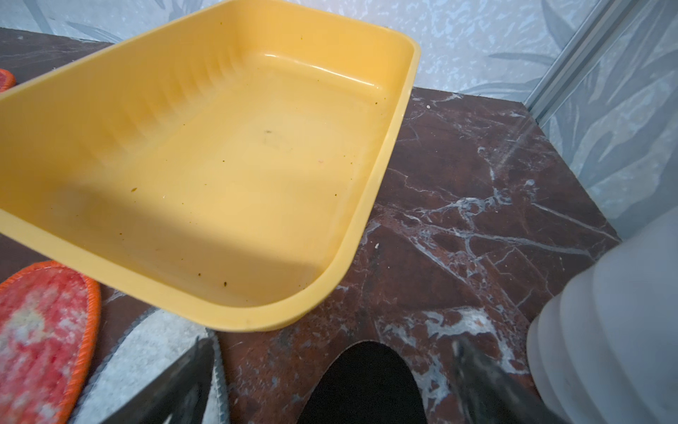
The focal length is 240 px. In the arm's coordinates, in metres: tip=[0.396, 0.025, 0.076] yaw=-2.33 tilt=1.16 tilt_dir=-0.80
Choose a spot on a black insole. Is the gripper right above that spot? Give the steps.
Black insole: pixel (363, 386)
Going straight down, the gripper lands at: (322, 374)
Gap right in the image ≈ 0.024 m
Gap up in the image ≈ -0.005 m
Image right, in the arm's axes = (cos(yaw), sin(yaw)) = (cos(-2.33), sin(-2.33)) = (-0.688, -0.725)
Image up, in the arm's axes = (-sin(yaw), cos(yaw)) = (0.725, -0.688)
Move = gap right · image right + gap up · image up = 0.024 · (-0.688, -0.725) + (-0.005) · (0.725, -0.688) = (-0.020, -0.014) m
New position = tip + move = (0.396, 0.025) + (-0.020, -0.014) = (0.376, 0.011) m
Distance to move = √((-0.020)² + (-0.014)²) = 0.024 m
Lined up (within 0.02 m)? 0.024 ≥ 0.02, so no
